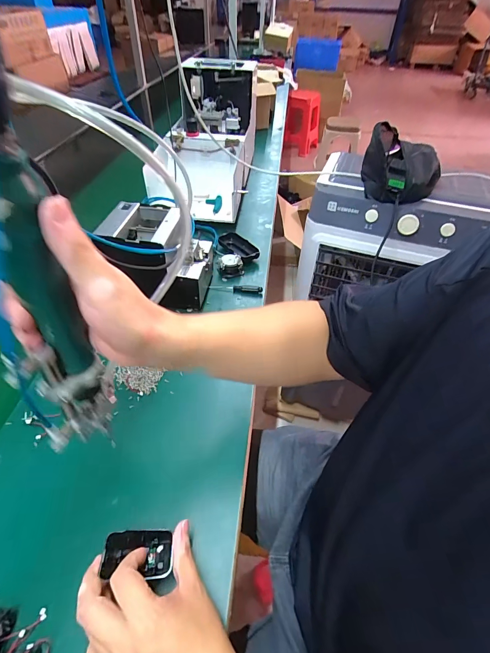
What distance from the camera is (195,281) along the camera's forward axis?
0.594 meters

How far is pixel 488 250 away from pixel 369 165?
52.6cm

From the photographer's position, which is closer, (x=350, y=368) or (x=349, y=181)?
(x=350, y=368)

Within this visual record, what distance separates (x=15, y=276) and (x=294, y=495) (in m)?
0.496

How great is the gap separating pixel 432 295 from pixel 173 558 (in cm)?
35.6

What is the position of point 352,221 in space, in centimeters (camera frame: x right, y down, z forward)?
(23.0, -22.4, 70.8)

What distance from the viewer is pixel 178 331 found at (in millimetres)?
279

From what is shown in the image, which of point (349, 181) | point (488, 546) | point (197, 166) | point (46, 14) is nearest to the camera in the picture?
point (488, 546)

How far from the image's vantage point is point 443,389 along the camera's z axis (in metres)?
0.260

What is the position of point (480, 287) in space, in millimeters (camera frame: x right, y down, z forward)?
(184, -31, 258)

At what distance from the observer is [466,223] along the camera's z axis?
63.4 cm

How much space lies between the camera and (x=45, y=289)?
9.52 inches

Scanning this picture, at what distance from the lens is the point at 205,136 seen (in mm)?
867

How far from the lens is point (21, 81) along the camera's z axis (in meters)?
0.188

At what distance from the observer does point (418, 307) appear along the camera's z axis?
0.306 metres

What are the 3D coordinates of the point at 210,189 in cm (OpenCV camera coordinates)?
(-10.0, -40.0, 96.6)

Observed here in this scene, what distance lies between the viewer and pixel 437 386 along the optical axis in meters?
0.267

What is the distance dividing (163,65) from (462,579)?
1.974 metres

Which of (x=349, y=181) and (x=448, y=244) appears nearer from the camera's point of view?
(x=448, y=244)

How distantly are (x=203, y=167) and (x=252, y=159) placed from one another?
1.091 feet

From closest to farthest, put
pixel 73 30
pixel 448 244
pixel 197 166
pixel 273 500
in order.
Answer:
1. pixel 273 500
2. pixel 448 244
3. pixel 197 166
4. pixel 73 30

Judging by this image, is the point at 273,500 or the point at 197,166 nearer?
the point at 273,500

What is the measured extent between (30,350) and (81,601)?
234mm
